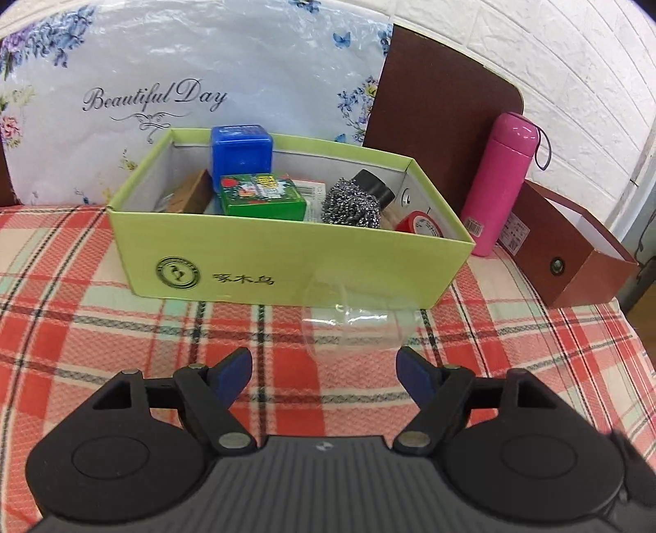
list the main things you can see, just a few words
open box of small items, pink bottle, brown box, clear cup, checked cloth, black gripper
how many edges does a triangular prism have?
a triangular prism has nine edges.
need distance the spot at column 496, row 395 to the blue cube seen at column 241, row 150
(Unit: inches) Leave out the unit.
10.0
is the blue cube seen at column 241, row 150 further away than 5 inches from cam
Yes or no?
yes
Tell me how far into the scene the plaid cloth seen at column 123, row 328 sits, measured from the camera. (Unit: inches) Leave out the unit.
7.8
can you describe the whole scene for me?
a black gripper is reaching toward a surface covered with a checked cloth. in front of it there's a clear cup lying on its side and an open light green box holding a few small items. a pink bottle and a brown box sit off to the right, with a white brick-patterned wall behind.
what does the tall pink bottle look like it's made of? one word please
metal
